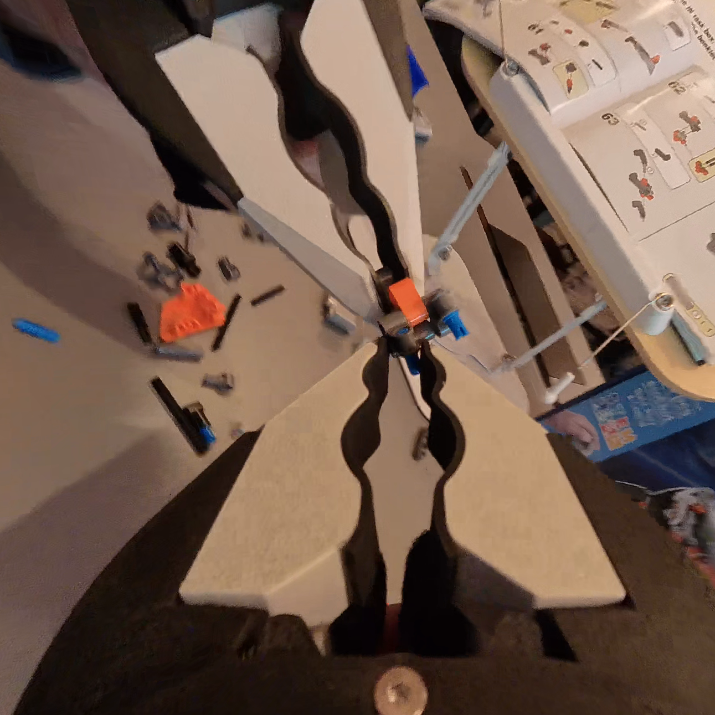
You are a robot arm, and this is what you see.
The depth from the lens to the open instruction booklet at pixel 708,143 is 28.7 cm.
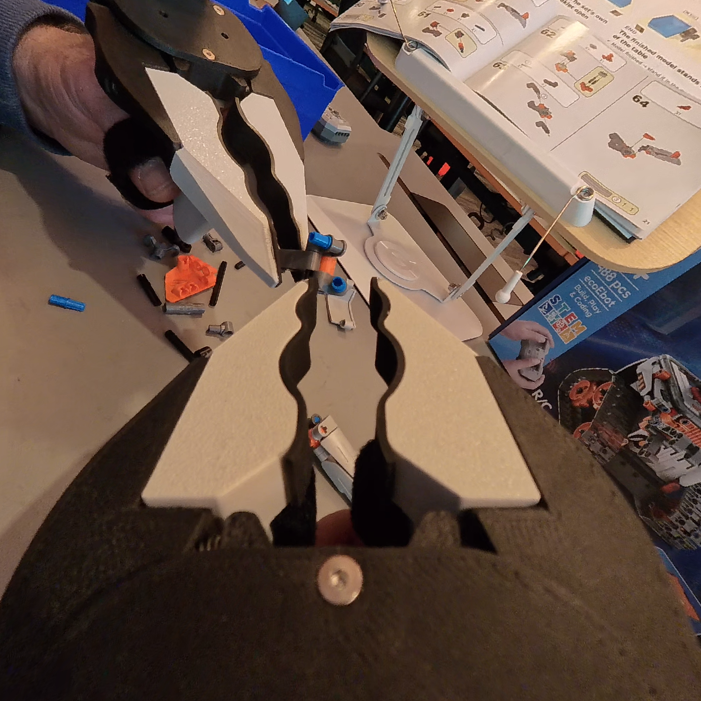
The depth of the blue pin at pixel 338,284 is 15.7 cm.
